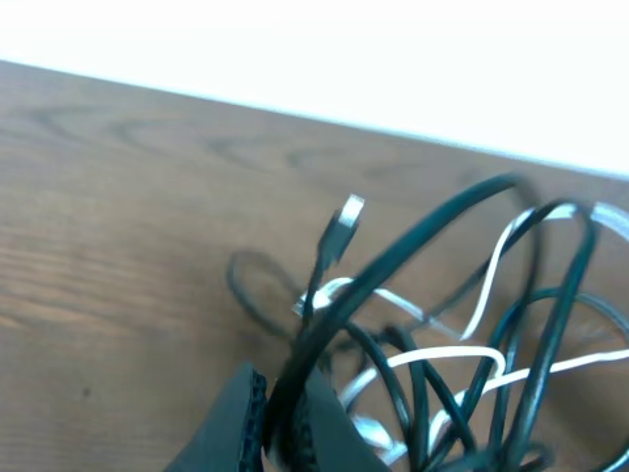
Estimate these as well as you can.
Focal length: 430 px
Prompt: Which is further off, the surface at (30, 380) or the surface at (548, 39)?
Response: The surface at (548, 39)

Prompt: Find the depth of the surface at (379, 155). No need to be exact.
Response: About 587 mm

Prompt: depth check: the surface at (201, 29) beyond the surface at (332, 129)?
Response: No

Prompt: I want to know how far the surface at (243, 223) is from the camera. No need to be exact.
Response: About 437 mm

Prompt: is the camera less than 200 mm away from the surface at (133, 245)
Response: No

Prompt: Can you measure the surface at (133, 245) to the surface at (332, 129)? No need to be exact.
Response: About 328 mm

